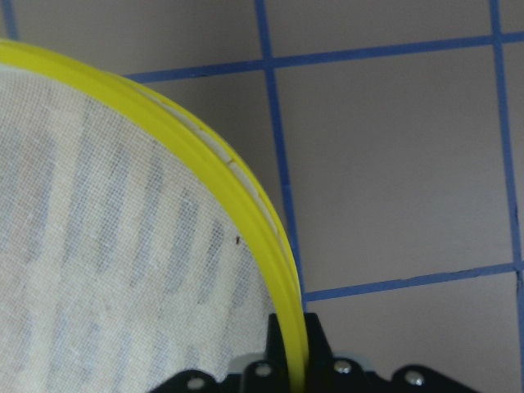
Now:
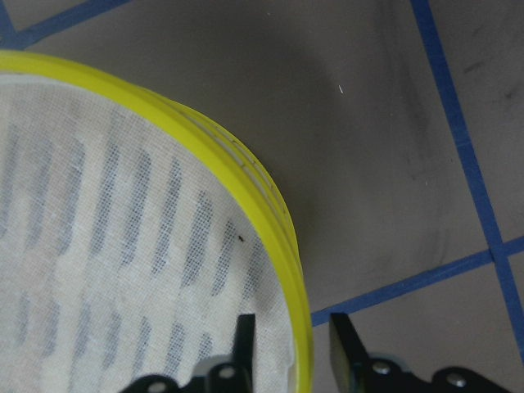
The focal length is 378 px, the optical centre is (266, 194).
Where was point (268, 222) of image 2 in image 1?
moved
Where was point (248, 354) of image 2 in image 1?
on the gripper
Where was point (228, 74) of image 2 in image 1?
out of view
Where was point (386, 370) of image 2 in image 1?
on the gripper
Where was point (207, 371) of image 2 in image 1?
on the gripper
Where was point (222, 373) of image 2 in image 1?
on the gripper
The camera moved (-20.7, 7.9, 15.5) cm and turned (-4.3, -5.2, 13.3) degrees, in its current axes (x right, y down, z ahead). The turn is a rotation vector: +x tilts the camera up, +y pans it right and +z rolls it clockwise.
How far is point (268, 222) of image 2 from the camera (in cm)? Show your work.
Match in image 1: it moved, so can't triangulate
Depth by eye ≈ 12.3 cm
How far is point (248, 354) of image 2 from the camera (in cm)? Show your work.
Match in image 1: it moves with the camera, so can't triangulate
Depth by eye ≈ 12.4 cm
